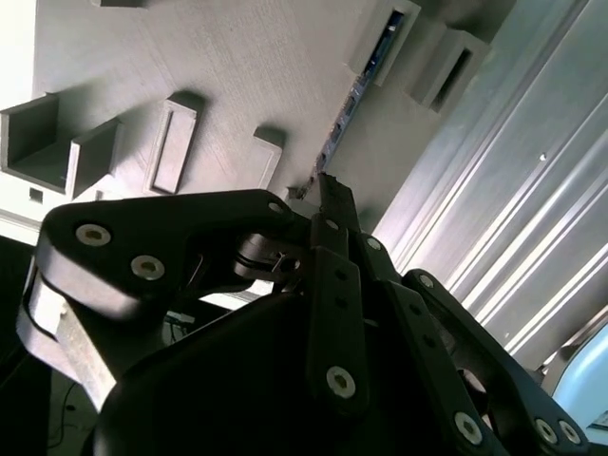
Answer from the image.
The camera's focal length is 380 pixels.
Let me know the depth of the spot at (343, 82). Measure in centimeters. Approximately 19.2 centimeters
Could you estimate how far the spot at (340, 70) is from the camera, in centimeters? Approximately 18.9 centimeters
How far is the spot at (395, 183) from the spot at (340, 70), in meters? Approximately 0.071 meters
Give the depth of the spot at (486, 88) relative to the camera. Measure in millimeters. Approximately 197 millimeters
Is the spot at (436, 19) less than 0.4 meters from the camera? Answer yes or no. Yes
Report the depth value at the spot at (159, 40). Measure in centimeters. Approximately 18.4 centimeters
